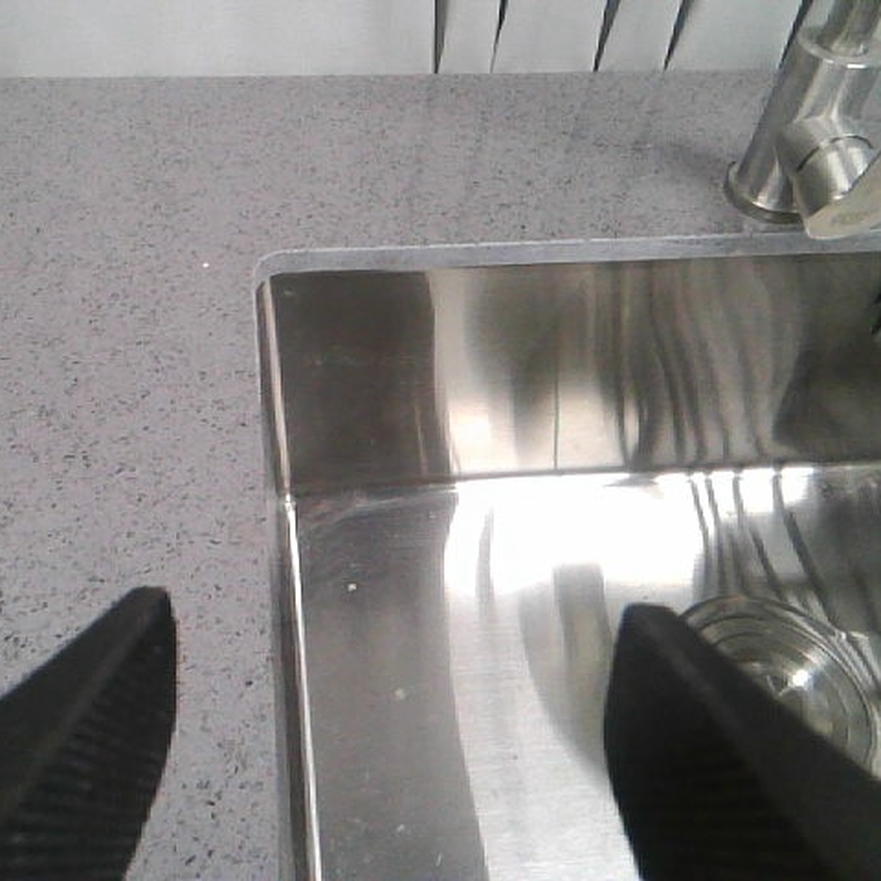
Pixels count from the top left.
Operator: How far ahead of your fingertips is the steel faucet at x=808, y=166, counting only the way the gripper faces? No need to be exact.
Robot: 35 centimeters.
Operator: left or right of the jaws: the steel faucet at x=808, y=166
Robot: Right.
